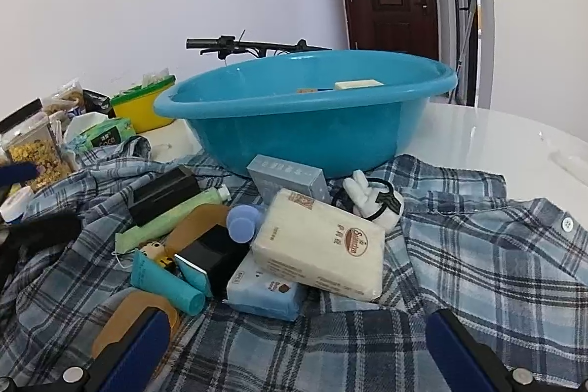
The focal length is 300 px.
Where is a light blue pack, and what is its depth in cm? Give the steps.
Position in the image: (264, 290)
Opposite edges: (233, 274), (298, 317)
Size in the image = sqrt((298 - 233)^2 + (317 - 274)^2) = 78 px
Physical size ≈ 4.7 cm
Distance = focal length * physical size / size in the image = 300 * 4.7 / 78 = 18.1 cm
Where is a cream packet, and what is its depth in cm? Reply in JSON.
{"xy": [319, 245], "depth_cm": 17.2}
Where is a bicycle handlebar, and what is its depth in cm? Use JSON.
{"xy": [241, 47], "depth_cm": 81.6}
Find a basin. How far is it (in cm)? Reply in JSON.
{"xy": [296, 129], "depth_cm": 22.5}
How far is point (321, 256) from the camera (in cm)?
16.7
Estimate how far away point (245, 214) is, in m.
0.180
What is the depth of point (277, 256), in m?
0.163
